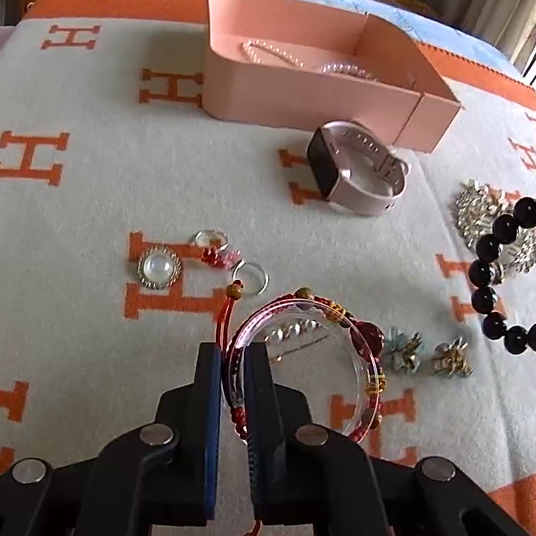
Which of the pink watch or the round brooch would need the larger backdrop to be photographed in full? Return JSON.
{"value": "the pink watch"}

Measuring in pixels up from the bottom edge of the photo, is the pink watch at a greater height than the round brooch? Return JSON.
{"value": "yes"}

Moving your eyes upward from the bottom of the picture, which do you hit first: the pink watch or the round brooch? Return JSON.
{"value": "the round brooch"}

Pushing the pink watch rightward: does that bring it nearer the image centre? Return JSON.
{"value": "no"}

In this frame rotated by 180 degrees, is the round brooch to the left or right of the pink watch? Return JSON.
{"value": "right"}

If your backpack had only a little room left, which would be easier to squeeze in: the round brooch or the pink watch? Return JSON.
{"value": "the round brooch"}

